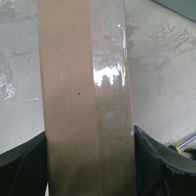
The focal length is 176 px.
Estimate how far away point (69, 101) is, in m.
0.11
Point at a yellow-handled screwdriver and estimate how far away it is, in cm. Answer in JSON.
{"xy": [195, 136], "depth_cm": 31.6}
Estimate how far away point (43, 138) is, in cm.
11.1
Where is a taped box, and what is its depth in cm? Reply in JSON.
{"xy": [85, 94], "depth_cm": 11.3}
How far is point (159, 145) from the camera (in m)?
0.10
